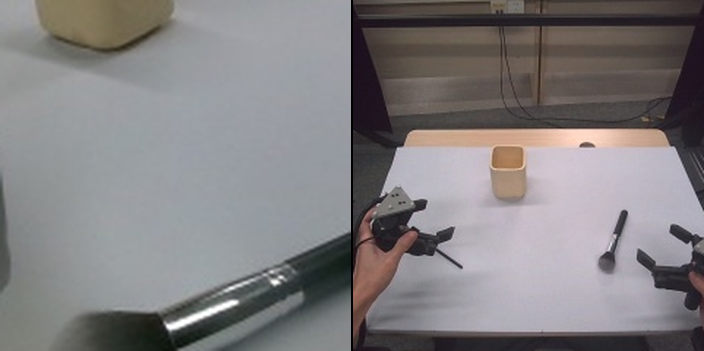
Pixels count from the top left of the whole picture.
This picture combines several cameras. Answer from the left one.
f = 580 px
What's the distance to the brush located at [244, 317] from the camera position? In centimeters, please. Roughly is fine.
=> Around 20 centimeters.
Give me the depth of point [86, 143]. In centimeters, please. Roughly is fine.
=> Approximately 32 centimeters.
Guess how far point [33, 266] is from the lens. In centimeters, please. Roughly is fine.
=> Depth: 25 centimeters.
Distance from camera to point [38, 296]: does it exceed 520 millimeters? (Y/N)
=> N
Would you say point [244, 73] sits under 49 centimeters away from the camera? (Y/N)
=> Y
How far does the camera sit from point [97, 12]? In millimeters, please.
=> 384 millimeters.
